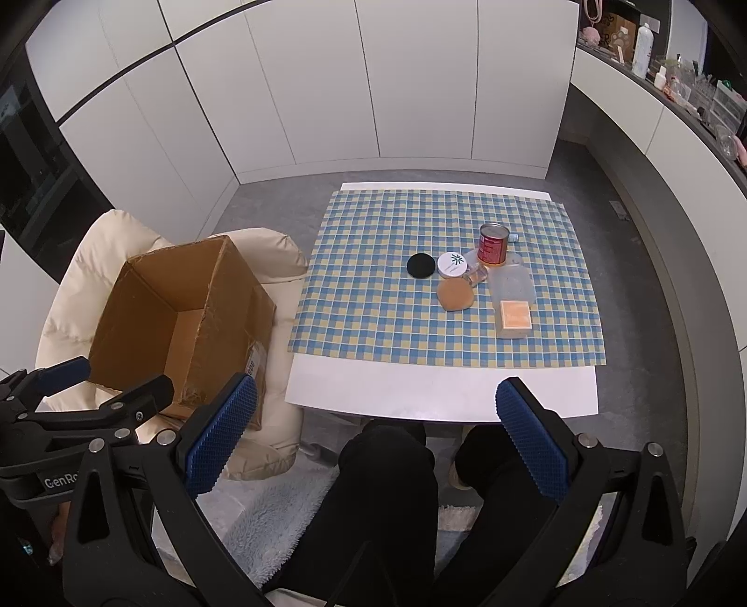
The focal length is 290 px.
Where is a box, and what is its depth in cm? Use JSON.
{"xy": [187, 304], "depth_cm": 58.8}
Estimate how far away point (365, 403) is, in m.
0.437
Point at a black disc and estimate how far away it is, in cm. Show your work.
Pixel: (421, 265)
Edges: (406, 265), (436, 265)
Size in pixels = 436 − 406 = 30 px
Real size ≈ 5.7 cm
Distance = focal length × real size ÷ size in pixels = 290 × 5.7 ÷ 30 = 55.1 cm
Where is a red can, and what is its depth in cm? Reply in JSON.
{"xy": [493, 243], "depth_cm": 47.3}
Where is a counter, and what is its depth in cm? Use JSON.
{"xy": [439, 392], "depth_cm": 43.1}
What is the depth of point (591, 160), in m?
1.390
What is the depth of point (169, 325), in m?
0.581
